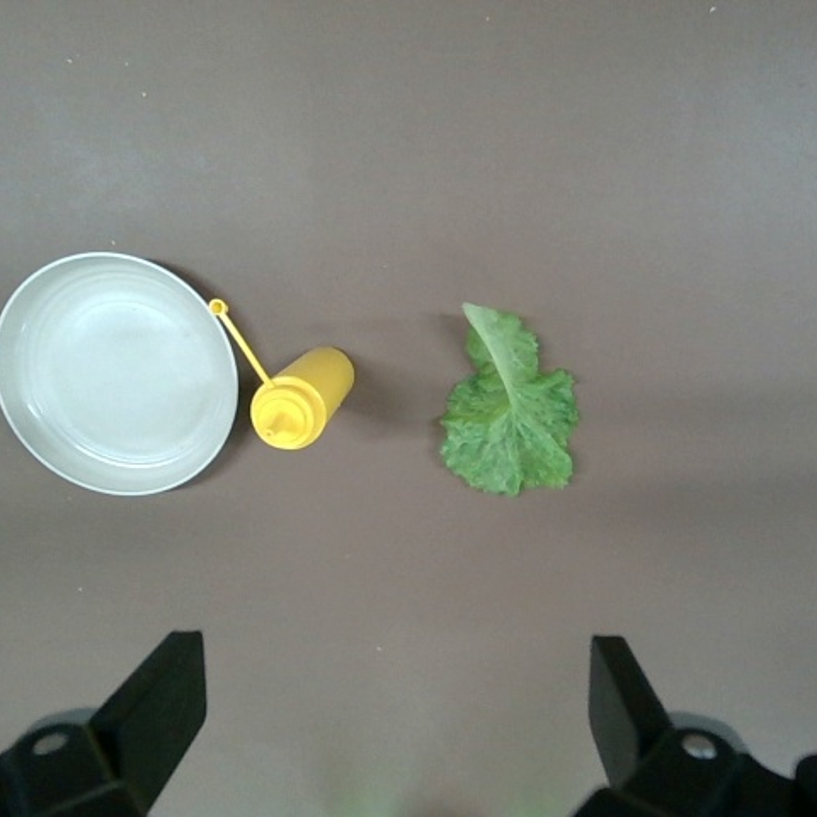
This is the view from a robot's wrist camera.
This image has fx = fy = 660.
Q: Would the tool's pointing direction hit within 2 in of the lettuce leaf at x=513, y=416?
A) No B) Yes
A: A
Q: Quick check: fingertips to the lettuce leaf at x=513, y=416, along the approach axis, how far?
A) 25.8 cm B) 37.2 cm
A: B
